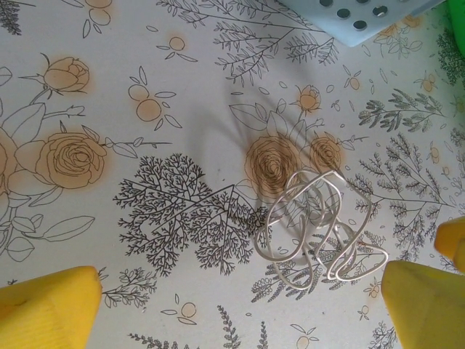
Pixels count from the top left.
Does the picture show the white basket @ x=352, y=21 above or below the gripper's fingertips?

In the picture, the white basket @ x=352, y=21 is above the gripper's fingertips.

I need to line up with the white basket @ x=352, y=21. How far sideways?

Around 0.075 m right.

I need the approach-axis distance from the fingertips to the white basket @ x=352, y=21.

Approximately 0.140 m.

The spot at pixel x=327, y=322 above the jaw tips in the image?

No.

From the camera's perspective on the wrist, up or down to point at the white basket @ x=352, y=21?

The answer is up.

